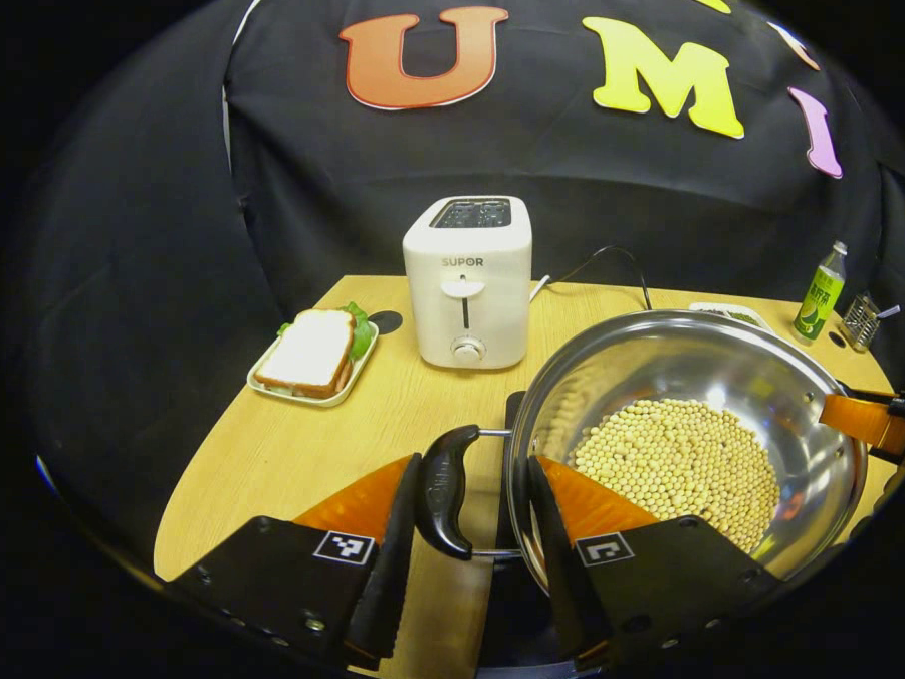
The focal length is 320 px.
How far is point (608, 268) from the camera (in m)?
0.580
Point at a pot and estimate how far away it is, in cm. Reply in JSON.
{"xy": [660, 353], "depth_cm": 21.5}
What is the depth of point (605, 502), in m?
0.090
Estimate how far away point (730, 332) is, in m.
0.203
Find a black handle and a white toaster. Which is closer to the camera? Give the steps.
Black handle: pixel (441, 473), depth ~ 12.1 cm
White toaster: pixel (468, 242), depth ~ 26.1 cm
Comparison: 12.1 < 26.1
Closer: black handle
